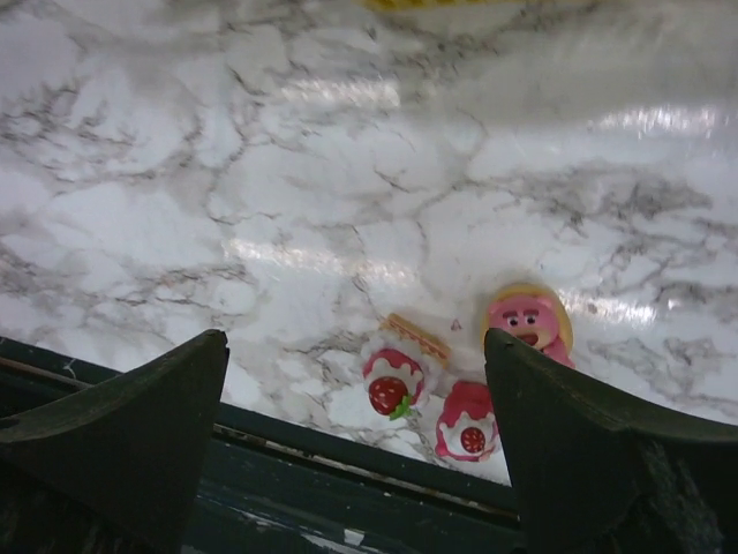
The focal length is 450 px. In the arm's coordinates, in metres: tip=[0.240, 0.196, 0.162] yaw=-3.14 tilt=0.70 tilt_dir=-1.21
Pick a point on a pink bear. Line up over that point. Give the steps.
Pink bear: at (527, 320)
Going straight down, the gripper lands at: (428, 260)
Error right in the picture ≈ 0.060 m
Error up in the picture ≈ -0.025 m
Picture right, in the arm's axes = (cos(yaw), sin(yaw)) = (cos(-3.14), sin(-3.14)) = (-1.000, -0.002)
Picture up, in the arm's axes = (-sin(yaw), cos(yaw)) = (0.002, -1.000)
Move = error right × picture right + error up × picture up = 0.060 × (-1.000, -0.002) + (-0.025) × (0.002, -1.000) = (-0.060, 0.025) m
New position = tip + move = (0.240, 0.196) + (-0.060, 0.025) = (0.180, 0.221) m
Length of the move = √((-0.060)² + 0.025²) = 0.065 m
Lined up before moving (within 0.02 m)? 0.065 ≥ 0.02, so no
